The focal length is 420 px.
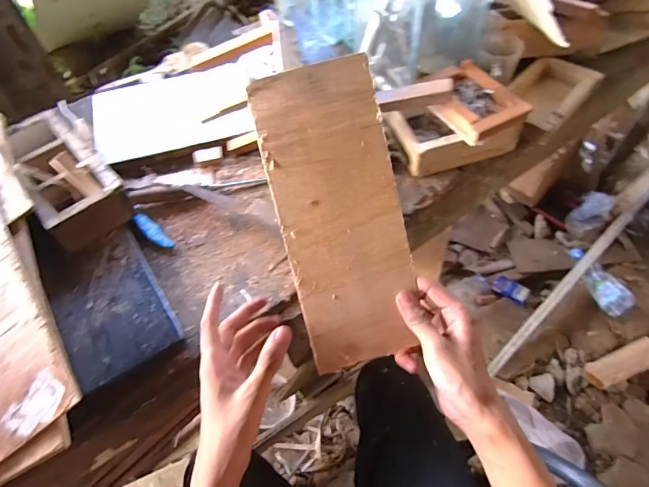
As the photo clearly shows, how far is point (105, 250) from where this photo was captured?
1.921 ft

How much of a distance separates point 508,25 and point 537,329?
0.870 meters

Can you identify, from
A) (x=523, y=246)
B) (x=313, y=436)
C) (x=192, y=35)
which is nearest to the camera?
(x=313, y=436)

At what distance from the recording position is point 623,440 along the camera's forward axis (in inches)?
43.61

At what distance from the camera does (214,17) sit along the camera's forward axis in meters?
2.357

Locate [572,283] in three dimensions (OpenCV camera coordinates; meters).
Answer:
(0.757, 0.123, 1.317)

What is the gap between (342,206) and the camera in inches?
15.73

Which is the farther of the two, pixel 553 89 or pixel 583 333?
pixel 583 333

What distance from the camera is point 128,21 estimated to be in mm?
2428

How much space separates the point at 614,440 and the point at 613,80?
88.9 centimetres

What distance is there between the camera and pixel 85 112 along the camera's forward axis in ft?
2.507

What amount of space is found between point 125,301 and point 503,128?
59.5cm

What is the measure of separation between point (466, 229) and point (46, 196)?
1.258 meters

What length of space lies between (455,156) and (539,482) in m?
0.452

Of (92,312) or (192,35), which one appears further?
(192,35)

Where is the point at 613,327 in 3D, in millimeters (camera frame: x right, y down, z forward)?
(866, 251, 1297)

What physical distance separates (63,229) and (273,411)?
31.89 inches

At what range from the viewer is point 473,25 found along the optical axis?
71.0 cm

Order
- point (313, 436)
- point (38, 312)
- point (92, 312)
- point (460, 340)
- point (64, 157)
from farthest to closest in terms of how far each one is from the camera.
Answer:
point (313, 436)
point (64, 157)
point (92, 312)
point (38, 312)
point (460, 340)

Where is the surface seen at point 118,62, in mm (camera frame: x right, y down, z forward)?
(-1208, -1057, 2431)

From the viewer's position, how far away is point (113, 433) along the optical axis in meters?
0.507

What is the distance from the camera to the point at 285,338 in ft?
1.230

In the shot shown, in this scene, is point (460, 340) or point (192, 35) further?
point (192, 35)
